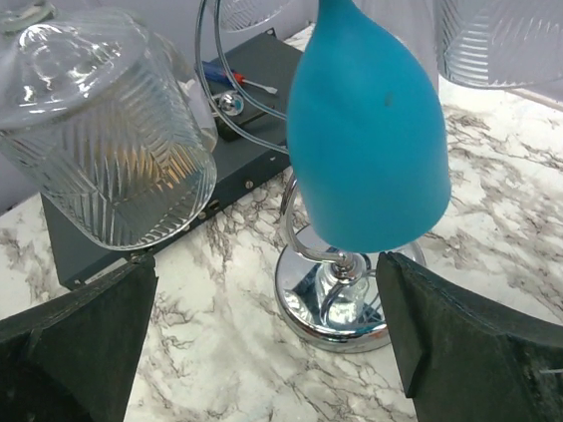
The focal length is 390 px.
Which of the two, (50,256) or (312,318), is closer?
(312,318)

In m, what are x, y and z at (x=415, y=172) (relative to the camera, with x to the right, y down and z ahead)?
(0.062, -0.018, 0.180)

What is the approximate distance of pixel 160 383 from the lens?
368 mm

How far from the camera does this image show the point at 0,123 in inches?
4.77

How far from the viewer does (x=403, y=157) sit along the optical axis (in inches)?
6.84

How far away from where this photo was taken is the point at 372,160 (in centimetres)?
17.4

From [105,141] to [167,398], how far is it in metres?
0.303

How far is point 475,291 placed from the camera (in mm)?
345

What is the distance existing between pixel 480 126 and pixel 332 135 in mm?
379

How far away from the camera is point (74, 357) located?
91 mm

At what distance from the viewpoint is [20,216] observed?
608 mm

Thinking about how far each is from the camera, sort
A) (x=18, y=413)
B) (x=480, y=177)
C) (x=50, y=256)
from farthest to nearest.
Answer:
(x=50, y=256), (x=480, y=177), (x=18, y=413)

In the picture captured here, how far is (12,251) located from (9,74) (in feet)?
1.786

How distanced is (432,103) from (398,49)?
1.14 inches

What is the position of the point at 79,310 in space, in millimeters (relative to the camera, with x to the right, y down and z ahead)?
(-49, 24, 94)

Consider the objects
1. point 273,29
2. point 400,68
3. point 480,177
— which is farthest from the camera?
point 273,29

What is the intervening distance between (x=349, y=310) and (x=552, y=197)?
23.7cm

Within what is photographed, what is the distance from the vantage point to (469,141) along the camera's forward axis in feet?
1.512

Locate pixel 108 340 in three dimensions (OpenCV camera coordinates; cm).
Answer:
(-4.8, 3.6, 10.8)

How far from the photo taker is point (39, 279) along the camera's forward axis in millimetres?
505

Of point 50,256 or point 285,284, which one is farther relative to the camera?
point 50,256

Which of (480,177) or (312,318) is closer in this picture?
(312,318)

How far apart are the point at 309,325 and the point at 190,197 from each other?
0.226 meters
